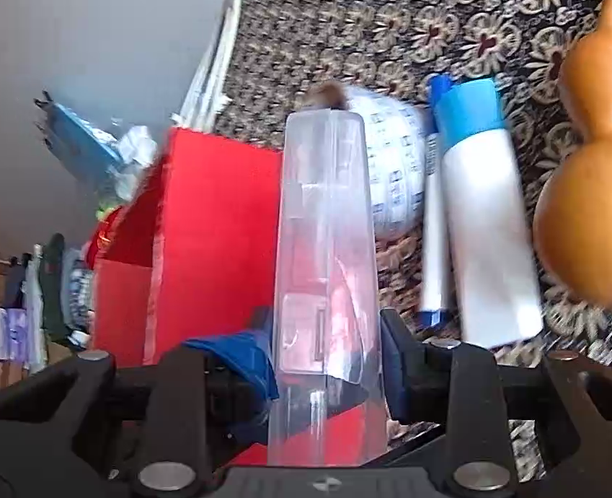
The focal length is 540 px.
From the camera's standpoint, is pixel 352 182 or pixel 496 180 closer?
pixel 352 182

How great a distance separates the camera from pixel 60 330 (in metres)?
0.965

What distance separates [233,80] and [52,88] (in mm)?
510

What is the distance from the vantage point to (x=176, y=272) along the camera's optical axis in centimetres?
26.1

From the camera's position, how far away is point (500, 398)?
0.245ft

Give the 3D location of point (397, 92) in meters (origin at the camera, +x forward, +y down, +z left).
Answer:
(0.323, -0.097, -0.057)

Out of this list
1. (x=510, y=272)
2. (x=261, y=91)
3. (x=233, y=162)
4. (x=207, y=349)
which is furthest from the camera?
(x=261, y=91)

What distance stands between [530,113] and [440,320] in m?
0.106

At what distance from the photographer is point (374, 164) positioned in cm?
24.3

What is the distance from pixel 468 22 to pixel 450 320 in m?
0.161

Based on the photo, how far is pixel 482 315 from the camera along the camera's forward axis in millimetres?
214

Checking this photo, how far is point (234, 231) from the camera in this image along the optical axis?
284 mm

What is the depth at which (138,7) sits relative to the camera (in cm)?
71.3

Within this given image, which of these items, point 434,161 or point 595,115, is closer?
point 595,115

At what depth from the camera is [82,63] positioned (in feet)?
2.762

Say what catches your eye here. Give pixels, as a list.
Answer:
- clear plastic case (327, 265)

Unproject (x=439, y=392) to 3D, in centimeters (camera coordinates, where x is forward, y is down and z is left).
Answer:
(9.1, 2.6, -2.3)

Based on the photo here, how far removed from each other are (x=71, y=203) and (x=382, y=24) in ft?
4.456
